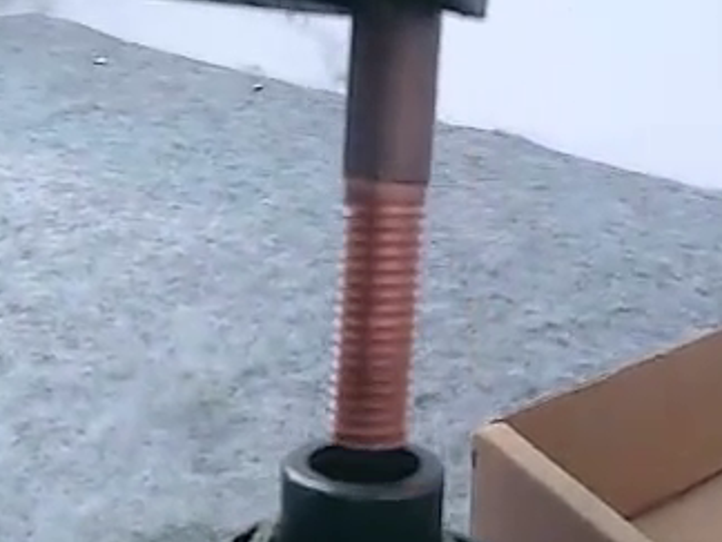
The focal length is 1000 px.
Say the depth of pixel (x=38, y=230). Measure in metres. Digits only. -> 0.344
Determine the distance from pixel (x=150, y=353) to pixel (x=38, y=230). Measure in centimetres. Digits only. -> 10.0
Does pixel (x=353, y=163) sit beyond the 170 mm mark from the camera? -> nope
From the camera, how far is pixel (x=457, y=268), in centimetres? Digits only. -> 33.8
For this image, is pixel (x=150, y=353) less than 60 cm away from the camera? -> yep
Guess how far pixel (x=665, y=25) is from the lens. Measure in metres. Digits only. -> 0.430
